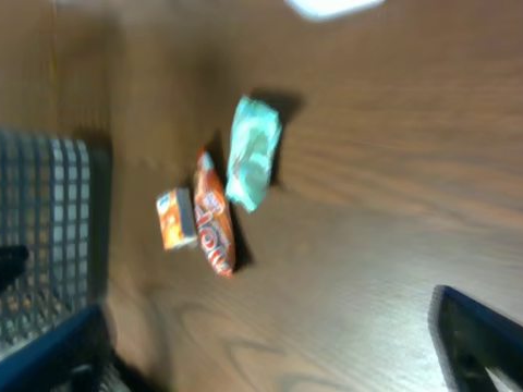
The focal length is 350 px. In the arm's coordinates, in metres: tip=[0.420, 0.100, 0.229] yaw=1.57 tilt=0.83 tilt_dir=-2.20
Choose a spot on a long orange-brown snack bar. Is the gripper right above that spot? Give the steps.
Long orange-brown snack bar: pixel (214, 222)
Spot straight below the gripper: (466, 245)
Offset right in the picture ≈ -0.273 m
Offset up in the picture ≈ 0.007 m
Picture right, in the arm's axes = (cos(yaw), sin(yaw)) = (cos(1.57), sin(1.57)) = (0.001, 1.000)
Picture up, in the arm's axes = (-sin(yaw), cos(yaw)) = (-1.000, 0.001)
Move = offset right · picture right + offset up · picture up = -0.273 · (0.001, 1.000) + 0.007 · (-1.000, 0.001) = (-0.007, -0.273) m
Target = tip + move = (0.420, 0.100) + (-0.007, -0.273) = (0.413, -0.173) m
Length of the move = √((-0.007)² + (-0.273)²) = 0.273 m
Lined up (within 0.02 m)? 0.273 ≥ 0.02, so no
